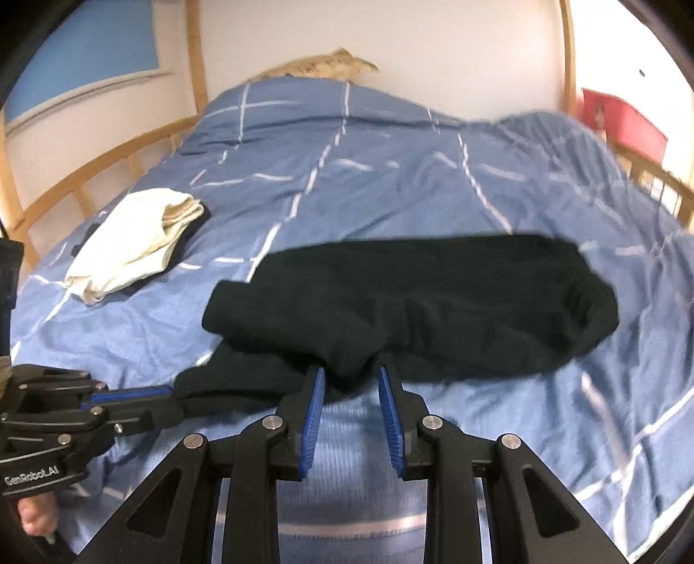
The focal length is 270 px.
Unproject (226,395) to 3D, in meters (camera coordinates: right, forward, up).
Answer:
(-0.067, 0.125, -0.052)

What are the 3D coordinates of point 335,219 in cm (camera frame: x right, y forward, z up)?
(-2.1, 35.4, 10.9)

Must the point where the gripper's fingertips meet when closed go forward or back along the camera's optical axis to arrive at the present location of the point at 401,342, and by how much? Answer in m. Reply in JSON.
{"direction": "forward", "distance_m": 0.025}

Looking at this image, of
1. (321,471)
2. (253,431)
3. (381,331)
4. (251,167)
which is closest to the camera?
(253,431)

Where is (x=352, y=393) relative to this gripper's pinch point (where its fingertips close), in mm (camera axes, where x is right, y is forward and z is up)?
(0, 14, -16)

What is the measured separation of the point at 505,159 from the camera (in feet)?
1.71

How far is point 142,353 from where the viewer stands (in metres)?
0.18

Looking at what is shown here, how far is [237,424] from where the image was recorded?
137 millimetres

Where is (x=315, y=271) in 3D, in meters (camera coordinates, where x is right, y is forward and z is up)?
(-0.033, 0.244, 0.025)

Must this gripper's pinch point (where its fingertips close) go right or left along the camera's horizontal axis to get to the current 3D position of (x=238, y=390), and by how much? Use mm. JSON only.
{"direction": "left", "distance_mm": 61}

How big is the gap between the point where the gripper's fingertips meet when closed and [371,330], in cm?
2.6

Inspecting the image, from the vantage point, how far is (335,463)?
0.11 m

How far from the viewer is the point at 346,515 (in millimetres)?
91

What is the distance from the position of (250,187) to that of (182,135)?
972mm

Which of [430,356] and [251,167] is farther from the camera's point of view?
[251,167]

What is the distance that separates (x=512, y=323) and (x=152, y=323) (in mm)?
310

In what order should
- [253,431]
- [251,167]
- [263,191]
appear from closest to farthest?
[253,431]
[263,191]
[251,167]

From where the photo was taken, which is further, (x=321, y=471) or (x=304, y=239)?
(x=304, y=239)

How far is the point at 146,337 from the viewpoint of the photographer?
191 millimetres

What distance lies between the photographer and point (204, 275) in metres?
0.26

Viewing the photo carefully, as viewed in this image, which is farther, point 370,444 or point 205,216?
point 205,216

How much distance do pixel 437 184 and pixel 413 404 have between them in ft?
1.42

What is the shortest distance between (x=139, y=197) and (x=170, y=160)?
0.57m

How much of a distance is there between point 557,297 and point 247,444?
22.8cm

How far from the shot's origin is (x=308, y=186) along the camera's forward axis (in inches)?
16.97

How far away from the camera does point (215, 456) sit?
62mm

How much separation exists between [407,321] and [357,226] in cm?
19.8
